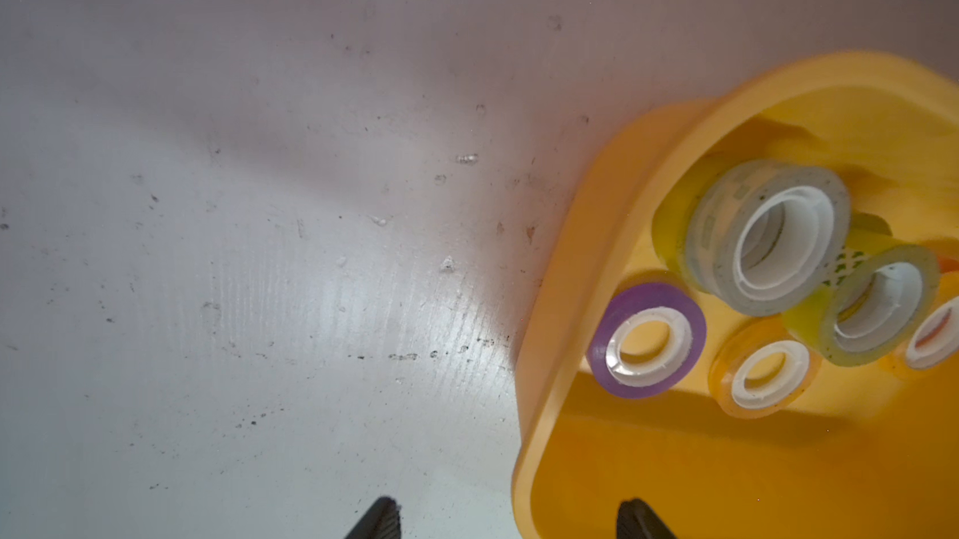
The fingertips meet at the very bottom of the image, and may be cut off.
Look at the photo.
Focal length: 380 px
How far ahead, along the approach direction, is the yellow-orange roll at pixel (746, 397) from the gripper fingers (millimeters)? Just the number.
94

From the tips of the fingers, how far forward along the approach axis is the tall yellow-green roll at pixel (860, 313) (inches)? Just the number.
3.0

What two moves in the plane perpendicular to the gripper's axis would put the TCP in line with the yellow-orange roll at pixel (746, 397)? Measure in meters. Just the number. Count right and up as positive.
(+0.125, -0.040)

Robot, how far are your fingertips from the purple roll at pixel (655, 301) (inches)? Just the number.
4.2

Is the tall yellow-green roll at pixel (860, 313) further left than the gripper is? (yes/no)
No.

